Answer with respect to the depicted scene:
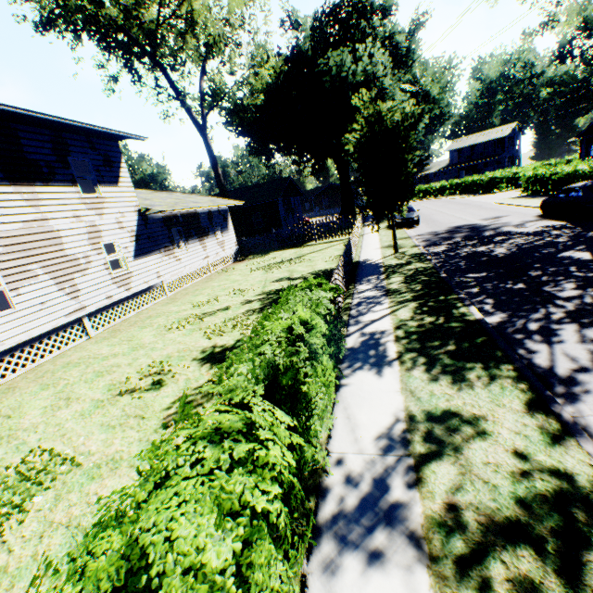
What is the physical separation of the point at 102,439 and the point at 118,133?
42.6 feet

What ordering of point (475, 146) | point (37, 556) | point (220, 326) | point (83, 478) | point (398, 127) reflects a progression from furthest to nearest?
point (475, 146), point (398, 127), point (220, 326), point (83, 478), point (37, 556)

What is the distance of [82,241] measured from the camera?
12203 millimetres

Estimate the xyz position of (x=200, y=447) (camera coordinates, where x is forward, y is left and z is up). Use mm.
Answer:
(2475, 800, -1264)

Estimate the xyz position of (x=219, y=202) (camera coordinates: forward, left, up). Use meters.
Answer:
(22.22, 5.80, 7.05)

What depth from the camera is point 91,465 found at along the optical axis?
5.06 metres

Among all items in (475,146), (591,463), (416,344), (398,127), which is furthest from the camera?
(475,146)

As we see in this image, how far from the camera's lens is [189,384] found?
7.04 metres

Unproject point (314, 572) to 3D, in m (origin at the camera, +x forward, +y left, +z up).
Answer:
(2.89, -0.18, -2.69)

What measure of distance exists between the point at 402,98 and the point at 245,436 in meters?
39.3

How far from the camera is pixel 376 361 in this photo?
6191mm

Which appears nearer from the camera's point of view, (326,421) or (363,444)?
(363,444)

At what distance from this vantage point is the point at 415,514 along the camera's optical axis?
321 centimetres

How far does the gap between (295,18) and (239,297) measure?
42631mm

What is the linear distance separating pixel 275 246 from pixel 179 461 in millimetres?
25575

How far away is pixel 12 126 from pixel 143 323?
8.12m

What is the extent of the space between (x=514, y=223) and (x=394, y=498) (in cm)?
1925

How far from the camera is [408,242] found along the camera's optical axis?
17766 mm

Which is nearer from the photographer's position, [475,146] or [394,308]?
[394,308]

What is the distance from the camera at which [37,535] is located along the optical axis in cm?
399

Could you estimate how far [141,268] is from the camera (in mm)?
15031

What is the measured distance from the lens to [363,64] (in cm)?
2919

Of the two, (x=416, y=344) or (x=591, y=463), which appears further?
(x=416, y=344)
